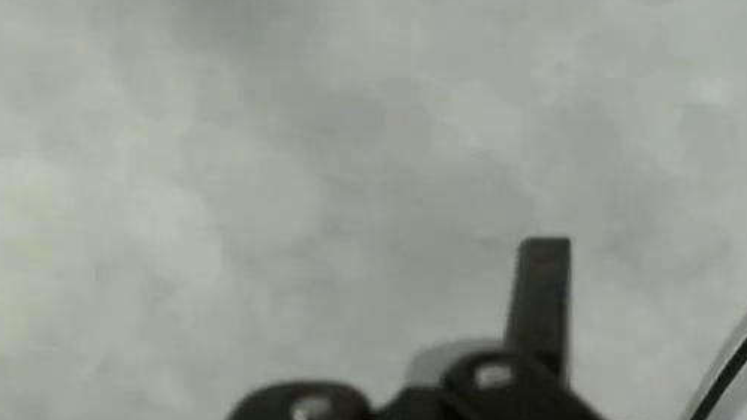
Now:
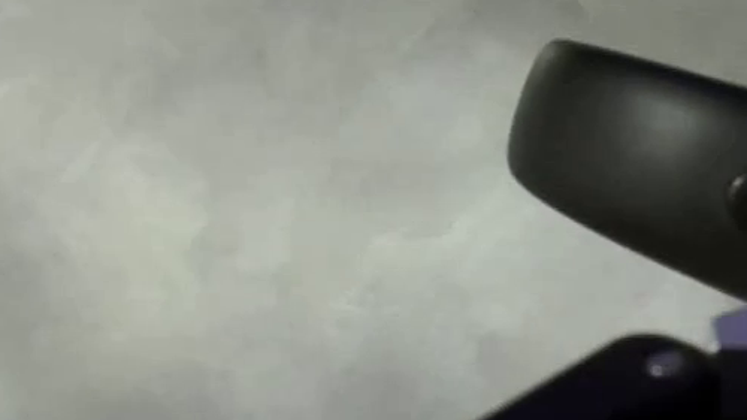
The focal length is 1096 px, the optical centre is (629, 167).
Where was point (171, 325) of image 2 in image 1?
[394, 40]
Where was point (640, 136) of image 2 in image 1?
out of view
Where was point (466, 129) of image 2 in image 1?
out of view
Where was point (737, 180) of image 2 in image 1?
out of view
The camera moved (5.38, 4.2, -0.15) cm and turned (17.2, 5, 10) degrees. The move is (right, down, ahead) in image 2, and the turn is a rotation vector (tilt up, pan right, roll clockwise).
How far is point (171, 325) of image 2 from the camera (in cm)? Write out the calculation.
Same point in image 1: (394, 40)
Lens distortion: small
With the camera's turn undone = (394, 40) rotated by (-17.2, -5, -10) degrees = (297, 425)
Parallax in x = 297 - 171 = 126 px
Pixels from centre = 297 - 629 = -332 px
Depth = (focal length · move right - pixels from centre · move ahead) / parallax = (1096 · 5.38 - (-332) · (-0.15)) / 126 = (5896.48 - 49.8) / 126 = 5846.68 / 126 = 46.4 cm
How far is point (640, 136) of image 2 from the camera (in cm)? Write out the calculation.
Same point in image 1: out of view, so can't triangulate
Estimated depth ≈ 21.6 cm
